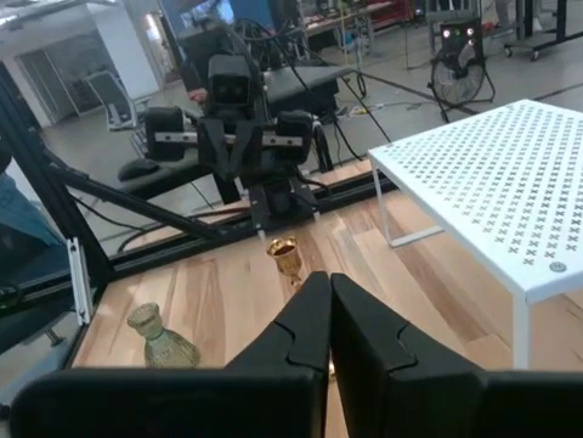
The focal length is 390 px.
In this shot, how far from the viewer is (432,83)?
3633mm

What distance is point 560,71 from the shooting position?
11.548ft

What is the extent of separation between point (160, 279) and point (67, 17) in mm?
4687

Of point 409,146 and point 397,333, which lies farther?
point 409,146

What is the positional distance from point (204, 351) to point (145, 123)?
0.957ft

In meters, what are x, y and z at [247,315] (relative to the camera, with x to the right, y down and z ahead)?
(-0.061, 0.134, 0.546)

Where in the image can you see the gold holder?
(286, 257)

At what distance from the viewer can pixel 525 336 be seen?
270mm

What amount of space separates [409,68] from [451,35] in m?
0.799

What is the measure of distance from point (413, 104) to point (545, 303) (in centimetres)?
372.1

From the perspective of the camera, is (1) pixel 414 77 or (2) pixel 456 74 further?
(1) pixel 414 77

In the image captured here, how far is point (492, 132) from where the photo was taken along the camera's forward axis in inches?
18.62

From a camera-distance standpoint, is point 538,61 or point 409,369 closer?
point 409,369

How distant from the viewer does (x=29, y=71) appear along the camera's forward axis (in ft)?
14.315

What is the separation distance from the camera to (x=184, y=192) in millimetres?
1132

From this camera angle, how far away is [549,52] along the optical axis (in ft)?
13.353

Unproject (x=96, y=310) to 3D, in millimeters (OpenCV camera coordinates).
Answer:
(-330, 155, 663)

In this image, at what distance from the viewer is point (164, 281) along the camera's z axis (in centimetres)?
68.9
